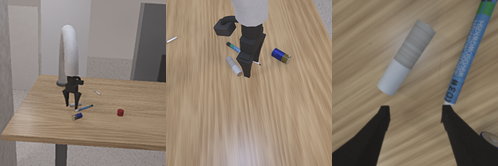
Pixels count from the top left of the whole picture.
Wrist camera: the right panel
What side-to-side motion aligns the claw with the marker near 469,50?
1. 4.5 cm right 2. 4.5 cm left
1. 4.5 cm right
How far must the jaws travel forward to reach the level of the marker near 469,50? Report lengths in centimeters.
0.6 cm
